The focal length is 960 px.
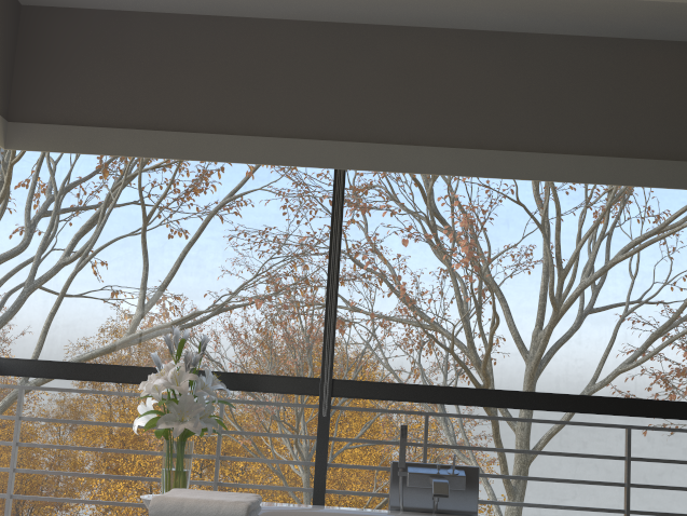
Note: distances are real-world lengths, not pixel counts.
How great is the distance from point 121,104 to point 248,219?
2200mm

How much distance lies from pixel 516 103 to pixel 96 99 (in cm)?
225

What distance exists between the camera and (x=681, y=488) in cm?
806

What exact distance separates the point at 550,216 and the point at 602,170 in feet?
6.68

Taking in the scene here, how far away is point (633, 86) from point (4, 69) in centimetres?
334

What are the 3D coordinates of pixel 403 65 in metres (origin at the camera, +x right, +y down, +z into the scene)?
(0.33, -1.04, 5.15)

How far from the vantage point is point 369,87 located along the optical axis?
16.9 ft

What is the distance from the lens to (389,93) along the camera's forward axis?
5130mm

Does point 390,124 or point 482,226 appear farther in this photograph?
point 482,226

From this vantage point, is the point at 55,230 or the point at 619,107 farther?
the point at 55,230

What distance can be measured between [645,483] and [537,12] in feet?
10.9

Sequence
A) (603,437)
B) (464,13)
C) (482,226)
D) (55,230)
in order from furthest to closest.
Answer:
(55,230) → (482,226) → (603,437) → (464,13)

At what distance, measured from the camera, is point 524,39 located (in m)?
5.17

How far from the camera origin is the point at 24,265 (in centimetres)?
1990

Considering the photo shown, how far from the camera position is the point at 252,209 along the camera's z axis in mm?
7217

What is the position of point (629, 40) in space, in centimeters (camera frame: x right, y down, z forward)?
(154, -117, 517)

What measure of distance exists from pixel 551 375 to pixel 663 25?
8.57 feet

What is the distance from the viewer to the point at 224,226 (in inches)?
283

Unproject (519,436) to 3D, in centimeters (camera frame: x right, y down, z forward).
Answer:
(326, 331, 1776)

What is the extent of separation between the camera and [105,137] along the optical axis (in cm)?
509

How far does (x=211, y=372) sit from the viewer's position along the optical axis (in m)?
4.93

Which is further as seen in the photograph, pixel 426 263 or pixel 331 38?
pixel 426 263

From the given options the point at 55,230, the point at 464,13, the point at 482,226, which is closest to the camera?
the point at 464,13
